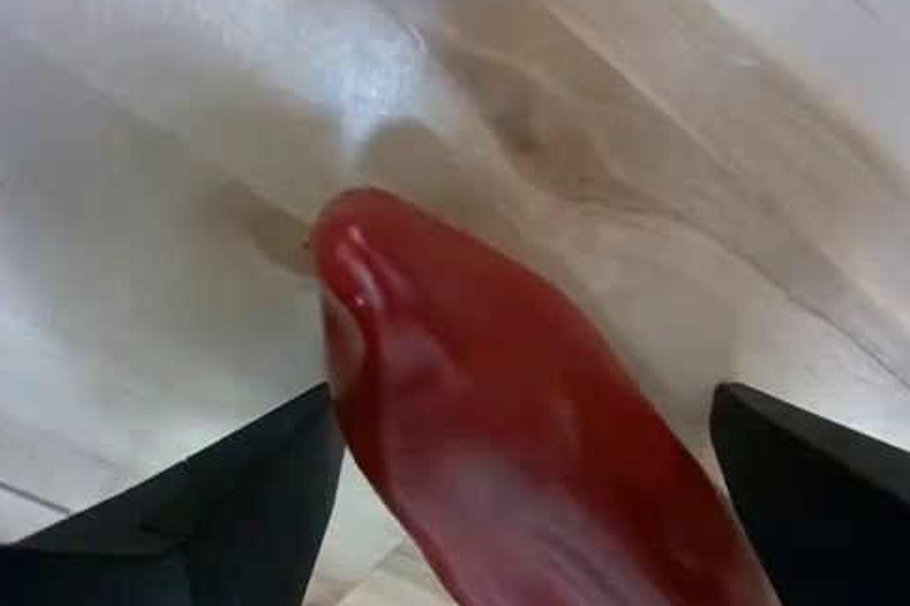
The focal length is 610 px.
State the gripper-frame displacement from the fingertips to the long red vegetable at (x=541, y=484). 0.2 centimeters to the left, 0.3 centimeters down and 1.6 centimeters back
